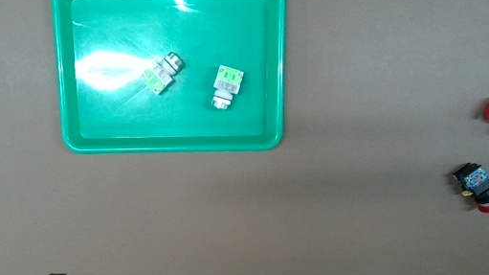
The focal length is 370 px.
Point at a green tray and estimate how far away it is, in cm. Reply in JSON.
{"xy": [113, 122], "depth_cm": 58.7}
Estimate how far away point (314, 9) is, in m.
0.558
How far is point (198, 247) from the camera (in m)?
0.625
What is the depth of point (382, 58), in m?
0.573
